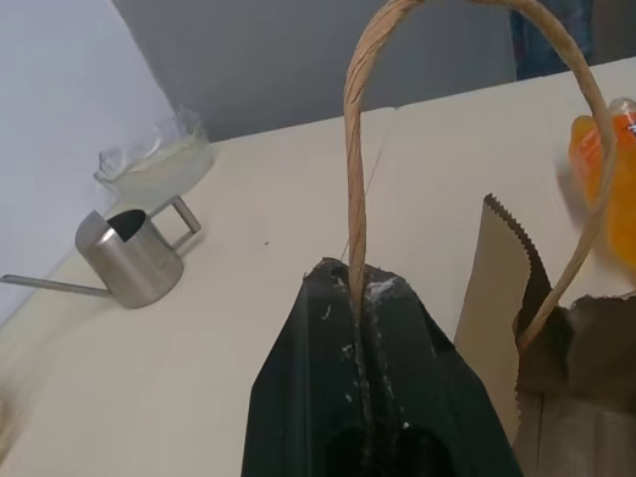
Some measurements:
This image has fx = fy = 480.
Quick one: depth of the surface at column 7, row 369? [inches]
about 18.5 in
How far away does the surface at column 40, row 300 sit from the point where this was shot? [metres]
about 0.561 m
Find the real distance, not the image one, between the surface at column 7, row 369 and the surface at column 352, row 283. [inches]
about 20.3 in
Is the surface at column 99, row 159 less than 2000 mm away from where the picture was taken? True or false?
true
